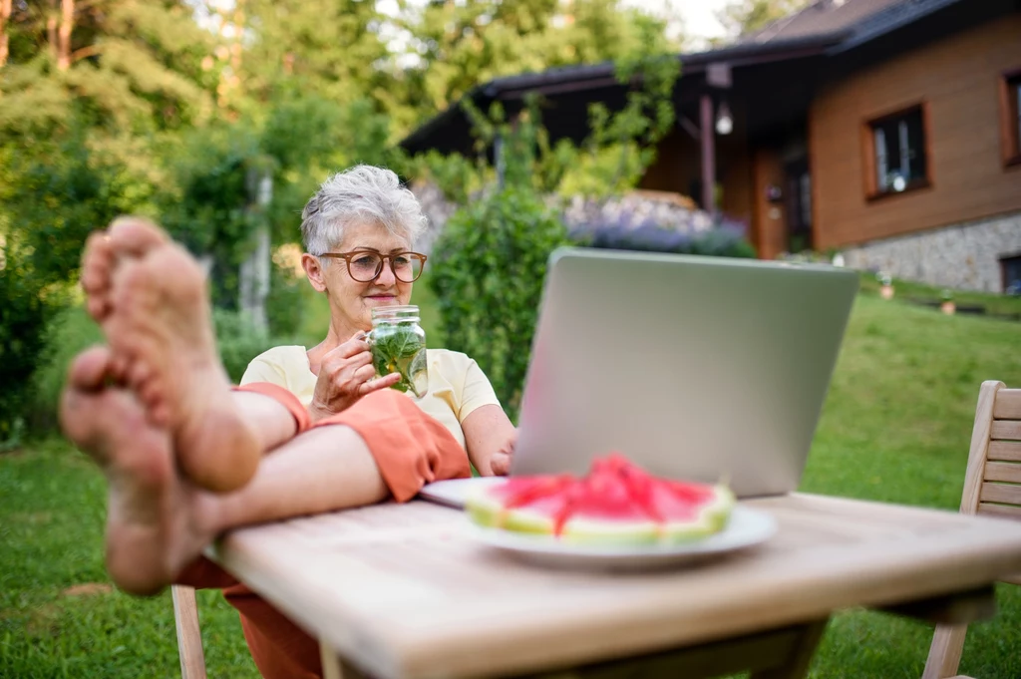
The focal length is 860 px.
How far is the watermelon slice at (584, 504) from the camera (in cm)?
86.7
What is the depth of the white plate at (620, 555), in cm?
83.0
